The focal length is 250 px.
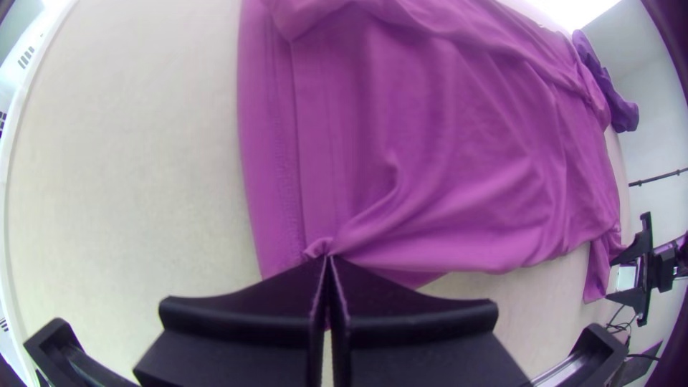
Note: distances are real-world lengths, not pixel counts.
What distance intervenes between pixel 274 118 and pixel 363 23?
92mm

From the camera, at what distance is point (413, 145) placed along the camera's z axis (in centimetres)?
13.4

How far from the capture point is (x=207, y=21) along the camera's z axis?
12.6 centimetres

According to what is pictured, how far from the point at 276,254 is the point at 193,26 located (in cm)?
16.3

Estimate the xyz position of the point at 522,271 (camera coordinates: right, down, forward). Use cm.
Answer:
(15.4, 5.7, 14.2)

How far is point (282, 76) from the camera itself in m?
0.127

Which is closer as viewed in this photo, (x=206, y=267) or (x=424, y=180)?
(x=206, y=267)

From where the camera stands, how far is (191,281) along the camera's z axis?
10.6cm

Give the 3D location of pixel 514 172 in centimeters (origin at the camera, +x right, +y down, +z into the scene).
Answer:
(13.7, -1.9, 14.2)

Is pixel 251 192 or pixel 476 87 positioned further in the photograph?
pixel 476 87

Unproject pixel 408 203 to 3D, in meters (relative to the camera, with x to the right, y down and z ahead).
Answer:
(0.043, 0.003, 0.125)

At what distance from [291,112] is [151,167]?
83 mm

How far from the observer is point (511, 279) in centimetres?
13.9

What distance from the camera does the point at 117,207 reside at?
0.338ft

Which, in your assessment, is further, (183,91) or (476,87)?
(476,87)

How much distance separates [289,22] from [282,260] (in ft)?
0.451

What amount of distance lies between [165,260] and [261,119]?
0.090 meters

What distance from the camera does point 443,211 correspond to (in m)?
0.130

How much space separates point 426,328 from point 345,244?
8.1cm

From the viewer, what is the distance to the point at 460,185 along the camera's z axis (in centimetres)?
13.6

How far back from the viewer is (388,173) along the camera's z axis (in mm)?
127
